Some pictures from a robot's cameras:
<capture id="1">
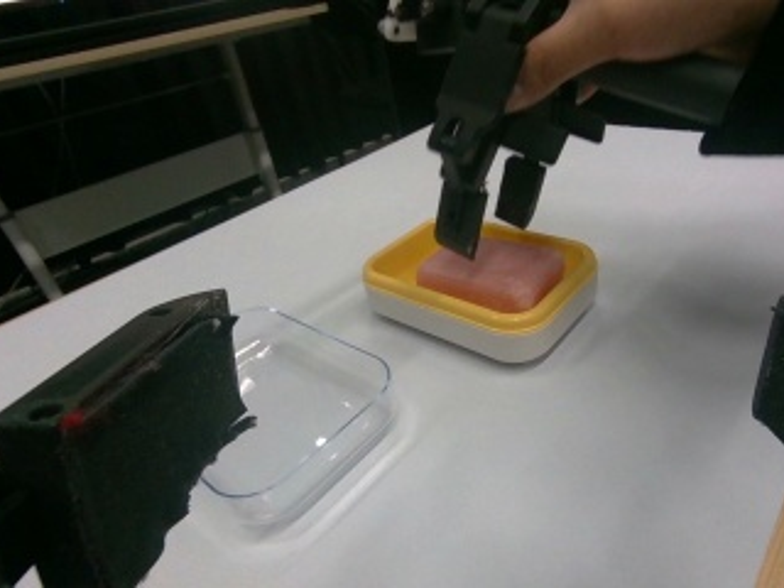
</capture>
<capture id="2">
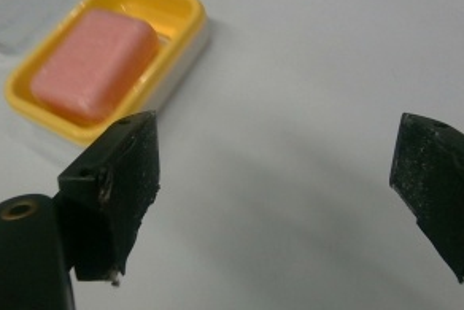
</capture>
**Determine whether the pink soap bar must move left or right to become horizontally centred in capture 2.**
right

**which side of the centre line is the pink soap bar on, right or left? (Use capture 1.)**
right

